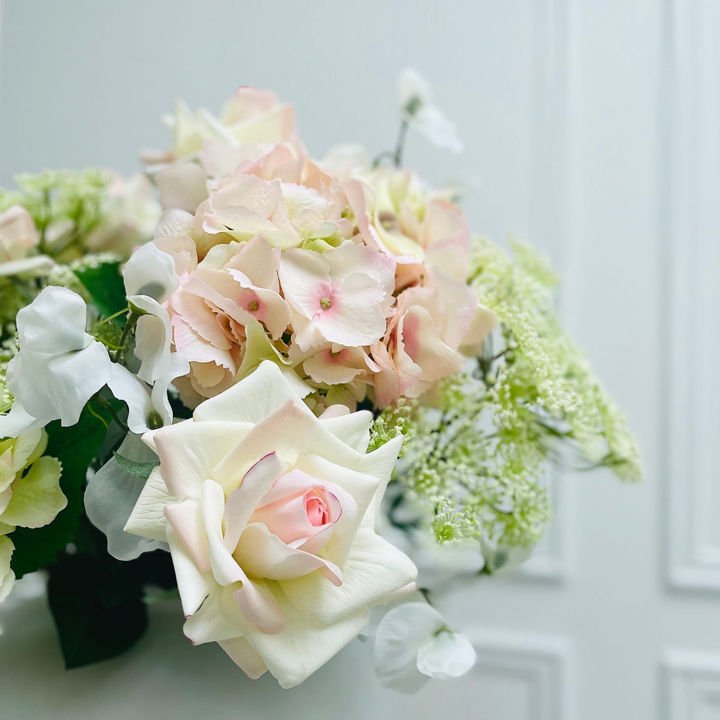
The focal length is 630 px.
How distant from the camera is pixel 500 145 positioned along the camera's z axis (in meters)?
0.88

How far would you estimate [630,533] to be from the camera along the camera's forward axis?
0.87 m

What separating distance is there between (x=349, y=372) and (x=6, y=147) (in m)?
0.78

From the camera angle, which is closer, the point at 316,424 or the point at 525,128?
the point at 316,424

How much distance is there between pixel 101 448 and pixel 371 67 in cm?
68

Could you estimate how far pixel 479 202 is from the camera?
887mm

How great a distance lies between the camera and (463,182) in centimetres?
67

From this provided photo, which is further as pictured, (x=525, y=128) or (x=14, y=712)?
(x=525, y=128)

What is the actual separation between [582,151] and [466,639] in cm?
74

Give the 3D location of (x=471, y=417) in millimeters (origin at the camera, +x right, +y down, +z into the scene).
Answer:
(78, 40, 441)

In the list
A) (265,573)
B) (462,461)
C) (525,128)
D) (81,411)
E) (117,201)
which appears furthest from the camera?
(525,128)

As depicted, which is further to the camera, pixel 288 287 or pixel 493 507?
pixel 493 507

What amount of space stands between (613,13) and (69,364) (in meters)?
0.90

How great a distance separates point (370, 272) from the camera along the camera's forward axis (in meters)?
0.36

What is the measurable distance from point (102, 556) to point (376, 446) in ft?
0.82

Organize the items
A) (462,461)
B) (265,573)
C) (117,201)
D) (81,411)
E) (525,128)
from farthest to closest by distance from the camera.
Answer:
(525,128)
(117,201)
(462,461)
(81,411)
(265,573)

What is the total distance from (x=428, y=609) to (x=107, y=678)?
226 mm

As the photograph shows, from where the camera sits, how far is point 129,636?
461mm

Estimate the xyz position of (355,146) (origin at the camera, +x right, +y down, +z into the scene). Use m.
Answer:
(0.00, -0.19, 0.55)

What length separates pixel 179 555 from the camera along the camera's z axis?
0.26m

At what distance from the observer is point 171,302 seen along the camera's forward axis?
0.33m

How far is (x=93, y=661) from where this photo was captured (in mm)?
436

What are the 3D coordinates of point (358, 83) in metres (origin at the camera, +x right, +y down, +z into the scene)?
(0.00, -0.38, 0.86)
